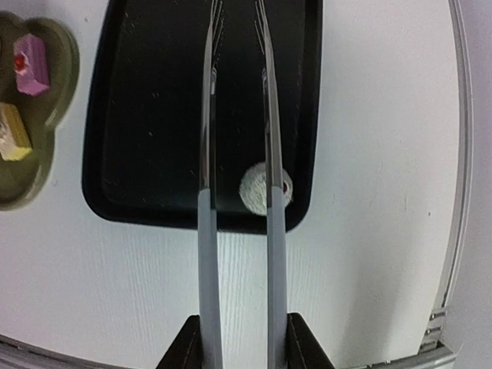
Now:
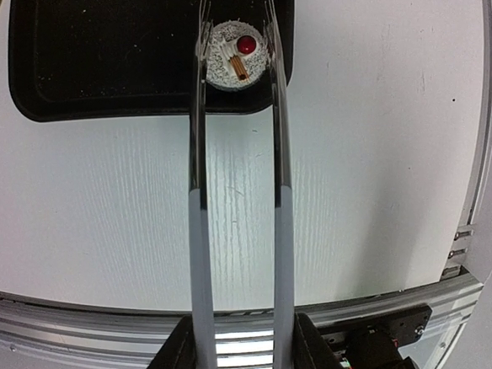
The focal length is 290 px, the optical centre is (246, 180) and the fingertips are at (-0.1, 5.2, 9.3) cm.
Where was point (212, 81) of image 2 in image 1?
[250, 207]
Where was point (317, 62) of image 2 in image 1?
[327, 195]
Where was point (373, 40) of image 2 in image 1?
[370, 176]
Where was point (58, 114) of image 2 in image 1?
[122, 216]
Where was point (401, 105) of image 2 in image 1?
[387, 223]
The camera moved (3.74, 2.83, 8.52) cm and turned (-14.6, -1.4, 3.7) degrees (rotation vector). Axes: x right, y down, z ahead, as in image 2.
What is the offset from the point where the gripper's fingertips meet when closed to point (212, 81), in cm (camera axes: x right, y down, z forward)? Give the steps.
Same point in image 1: (250, 207)
Lens distortion: too large to triangulate
Depth by eye ≈ 20.2 cm
Right of the camera ≈ -2.5 cm
Down from the camera ≈ -7.3 cm
From the fingertips = (right, down, depth) - fingertips = (-2.5, -7.3, 20.2) - (-0.1, 5.2, 9.3) = (-2.4, -12.5, 10.9) cm
Would the fingertips close on that exact spot? no
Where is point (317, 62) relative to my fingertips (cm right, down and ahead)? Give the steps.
Same point in image 1: (327, 195)
Lens distortion: too large to triangulate
Depth by eye ≈ 22.4 cm
Right of the camera ≈ 5.9 cm
Down from the camera ≈ -9.9 cm
From the fingertips = (right, down, depth) - fingertips = (5.9, -9.9, 22.4) - (-0.1, 5.2, 9.3) = (6.0, -15.1, 13.1) cm
Would the fingertips close on that exact spot? no
